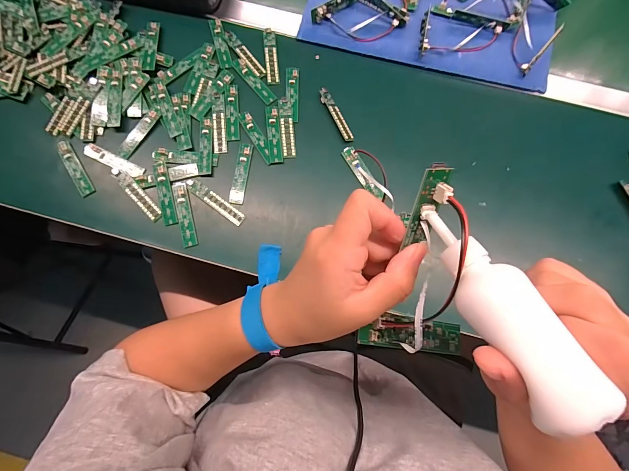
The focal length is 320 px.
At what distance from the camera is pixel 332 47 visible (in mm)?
460

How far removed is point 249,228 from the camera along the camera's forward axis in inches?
15.83

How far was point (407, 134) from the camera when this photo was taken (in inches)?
17.67

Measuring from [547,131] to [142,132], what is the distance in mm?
542

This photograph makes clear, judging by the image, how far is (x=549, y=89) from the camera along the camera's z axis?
1.464 ft

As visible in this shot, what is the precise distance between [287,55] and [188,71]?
0.141 m

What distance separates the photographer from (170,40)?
0.458 meters

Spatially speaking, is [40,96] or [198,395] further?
[40,96]

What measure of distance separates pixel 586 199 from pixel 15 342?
152.8cm

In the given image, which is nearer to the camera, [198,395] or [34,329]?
[198,395]

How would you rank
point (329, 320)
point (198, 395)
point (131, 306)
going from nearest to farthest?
point (329, 320) → point (198, 395) → point (131, 306)

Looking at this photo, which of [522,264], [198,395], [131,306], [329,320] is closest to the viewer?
[329,320]

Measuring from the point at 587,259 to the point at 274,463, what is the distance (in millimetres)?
438

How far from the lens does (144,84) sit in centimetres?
43.3

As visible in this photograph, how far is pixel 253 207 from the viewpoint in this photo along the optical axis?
1.342ft

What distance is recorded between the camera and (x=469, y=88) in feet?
1.456

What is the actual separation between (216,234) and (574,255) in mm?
455

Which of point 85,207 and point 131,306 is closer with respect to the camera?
point 85,207

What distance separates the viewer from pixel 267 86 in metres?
0.446

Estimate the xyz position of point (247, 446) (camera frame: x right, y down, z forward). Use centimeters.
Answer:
(-4.6, 14.4, 21.7)

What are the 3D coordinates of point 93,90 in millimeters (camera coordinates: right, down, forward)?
(-296, -194, 426)

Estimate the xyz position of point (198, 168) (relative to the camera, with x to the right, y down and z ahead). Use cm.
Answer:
(-15.2, -8.8, 41.6)

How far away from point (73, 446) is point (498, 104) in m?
0.552
